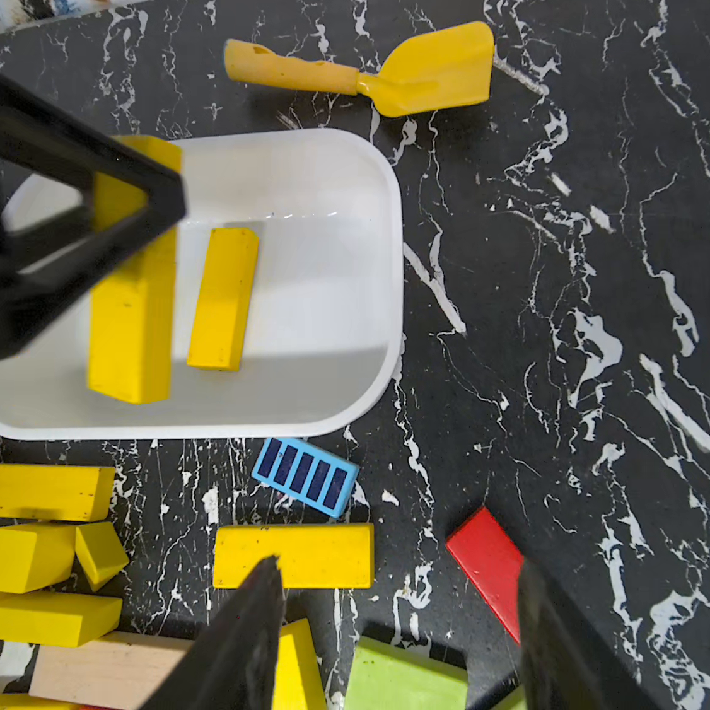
The separation between the fingertips and the long yellow bar near [121, 344] measures 14 centimetres.
Compared with the jaws, the yellow block near [323, 555] is off to the left.
To line the gripper up with the white tray near [306, 186], it needs to move 6 centimetres to the left.
The distance between the lens and the white tray near [306, 186] is 28 centimetres.
Projected onto the approach axis, the distance from the fingertips to the yellow block near [323, 555] comes to 10 centimetres.
